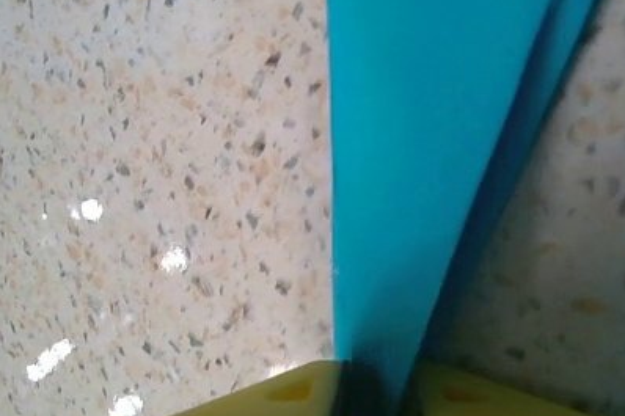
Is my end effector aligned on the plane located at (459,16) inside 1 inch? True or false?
false
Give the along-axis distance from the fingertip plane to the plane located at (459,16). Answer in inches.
It's 0.3 inches.
